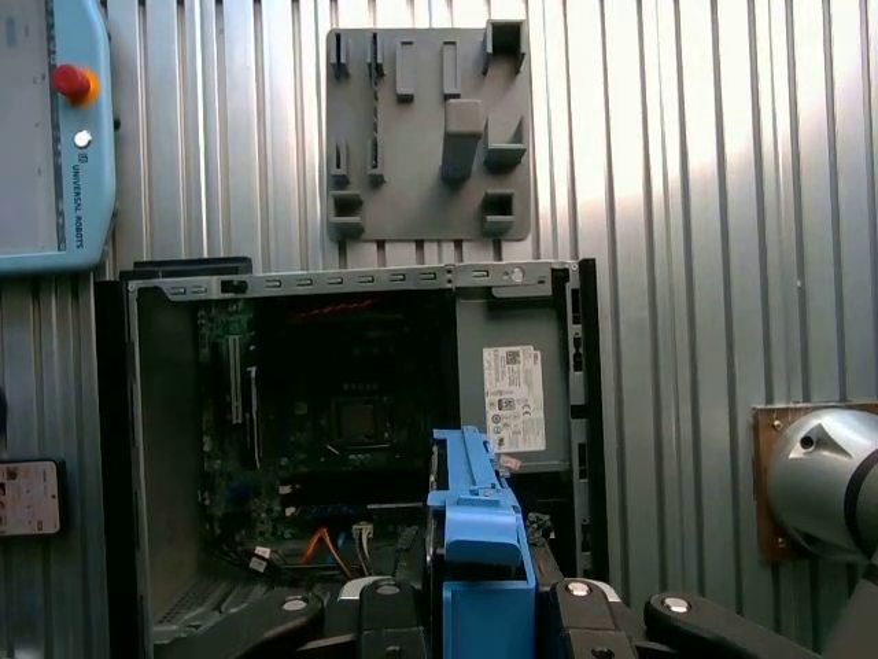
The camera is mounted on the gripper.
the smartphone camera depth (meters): 0.536
